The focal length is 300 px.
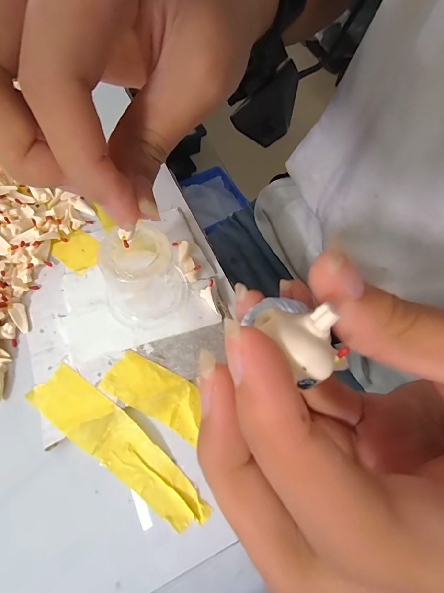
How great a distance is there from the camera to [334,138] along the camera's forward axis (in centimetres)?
23.6

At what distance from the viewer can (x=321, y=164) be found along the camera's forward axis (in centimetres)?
25.8

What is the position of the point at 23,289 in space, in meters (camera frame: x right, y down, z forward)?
(-0.095, -0.003, 0.138)

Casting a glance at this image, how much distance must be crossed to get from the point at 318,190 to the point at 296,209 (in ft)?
0.157

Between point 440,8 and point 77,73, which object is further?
point 440,8

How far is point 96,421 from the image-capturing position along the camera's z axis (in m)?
0.119

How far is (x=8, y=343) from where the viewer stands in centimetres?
13.2

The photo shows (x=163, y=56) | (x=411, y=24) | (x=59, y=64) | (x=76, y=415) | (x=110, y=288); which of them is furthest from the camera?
(x=411, y=24)

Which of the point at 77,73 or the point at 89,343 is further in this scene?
the point at 89,343

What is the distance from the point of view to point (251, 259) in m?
0.338

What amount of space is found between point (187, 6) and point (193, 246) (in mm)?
90

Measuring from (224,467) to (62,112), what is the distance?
3.79 inches

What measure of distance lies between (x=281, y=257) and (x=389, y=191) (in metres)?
0.128

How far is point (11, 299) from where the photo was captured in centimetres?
13.8

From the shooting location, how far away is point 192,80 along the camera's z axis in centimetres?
9.7

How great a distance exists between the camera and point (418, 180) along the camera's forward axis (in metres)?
0.187

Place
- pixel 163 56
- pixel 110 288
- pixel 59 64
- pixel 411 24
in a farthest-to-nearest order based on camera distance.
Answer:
pixel 411 24 > pixel 110 288 > pixel 163 56 > pixel 59 64

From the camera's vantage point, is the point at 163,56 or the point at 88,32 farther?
the point at 163,56

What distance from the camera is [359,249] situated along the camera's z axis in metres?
0.234

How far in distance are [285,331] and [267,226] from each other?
0.287 metres

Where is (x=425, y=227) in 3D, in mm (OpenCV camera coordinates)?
(132, -45, 200)

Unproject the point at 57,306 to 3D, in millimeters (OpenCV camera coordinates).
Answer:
(-78, 5, 139)

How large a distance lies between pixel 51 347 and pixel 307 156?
246 mm
